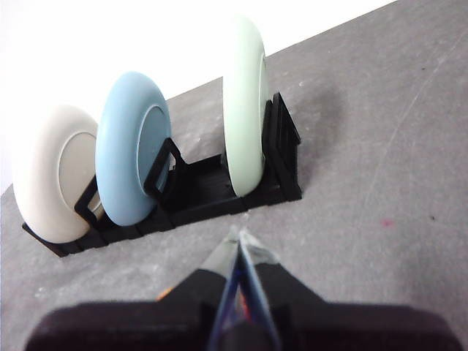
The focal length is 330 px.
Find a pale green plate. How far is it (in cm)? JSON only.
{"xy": [244, 102], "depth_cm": 28.8}
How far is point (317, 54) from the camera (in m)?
0.63
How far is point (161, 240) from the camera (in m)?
0.44
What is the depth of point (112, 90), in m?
0.35
